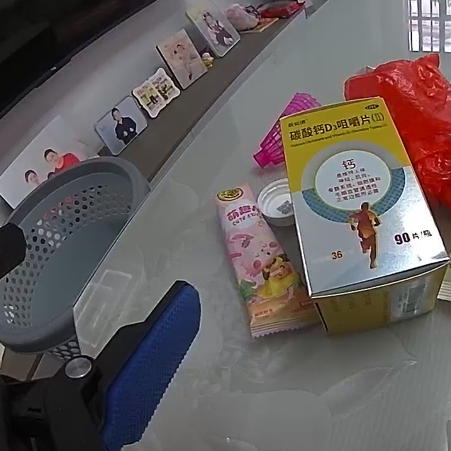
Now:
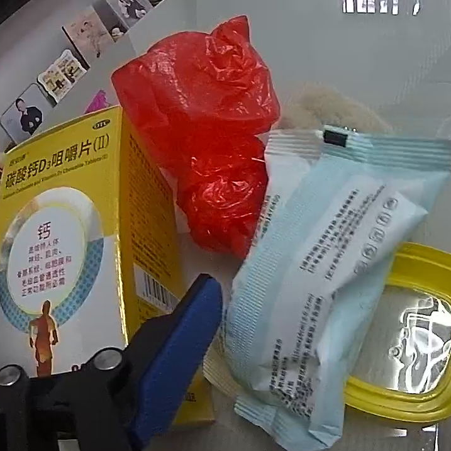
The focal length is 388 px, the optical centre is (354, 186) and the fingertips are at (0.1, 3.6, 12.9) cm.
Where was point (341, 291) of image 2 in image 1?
out of view
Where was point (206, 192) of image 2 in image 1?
[429, 164]
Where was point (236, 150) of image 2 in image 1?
[442, 141]
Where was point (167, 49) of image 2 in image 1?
[399, 69]
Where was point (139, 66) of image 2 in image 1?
[385, 78]
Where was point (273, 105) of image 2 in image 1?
out of view
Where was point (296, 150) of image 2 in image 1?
out of view
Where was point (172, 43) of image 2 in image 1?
[399, 65]
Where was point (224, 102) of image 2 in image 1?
[435, 109]
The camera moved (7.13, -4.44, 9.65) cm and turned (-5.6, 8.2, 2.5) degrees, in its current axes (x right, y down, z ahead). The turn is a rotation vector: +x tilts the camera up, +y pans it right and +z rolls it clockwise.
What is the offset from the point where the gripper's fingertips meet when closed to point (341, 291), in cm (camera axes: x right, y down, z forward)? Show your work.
Match in image 1: out of view, so can't triangulate
Estimated depth: about 10.3 cm
Right of the camera = (x - centre x) * depth / focal length = (341 - 354) * 10.3 / 388 = -0.3 cm
Down from the camera = (y - centre y) * depth / focal length = (291 - 186) * 10.3 / 388 = 2.8 cm
From the fingertips = (right, down, depth) - fingertips = (-0.3, 2.8, 10.3) - (0.1, 3.6, 12.9) = (-0.4, -0.8, -2.6) cm
Between the fingers? maybe
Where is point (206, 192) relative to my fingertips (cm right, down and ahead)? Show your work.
Match in image 1: (429, 164)
Lens distortion: small
Without the rotation = (429, 164) rotated by (5.6, -8.2, -2.5) degrees = (371, 124)
Parallax in x = 371 - 206 = 165 px
Pixels from centre = 371 - 354 = 17 px
Depth = (focal length * move right - pixels from centre * move ahead) / parallax = (388 * 7.13 - 17 * 9.65) / 165 = (2766.44 - 164.05) / 165 = 2602.39 / 165 = 15.8 cm
Right of the camera: about -6.4 cm
Down from the camera: about 0.3 cm
From the fingertips = (right, down, depth) - fingertips = (-6.4, 0.3, 15.8) - (0.1, 3.6, 12.9) = (-6.5, -3.3, 2.9) cm
Between the fingers? no
